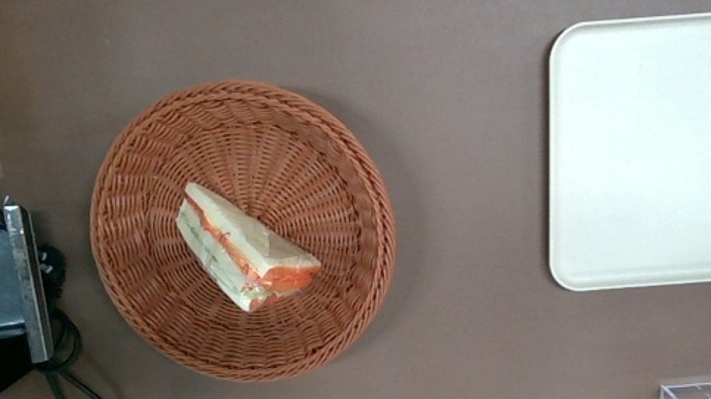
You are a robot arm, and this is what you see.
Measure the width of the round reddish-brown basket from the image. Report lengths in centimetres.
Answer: ~29.2 cm.
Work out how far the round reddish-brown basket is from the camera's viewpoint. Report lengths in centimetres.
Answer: ~56.3 cm.
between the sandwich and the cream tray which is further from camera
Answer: The cream tray.
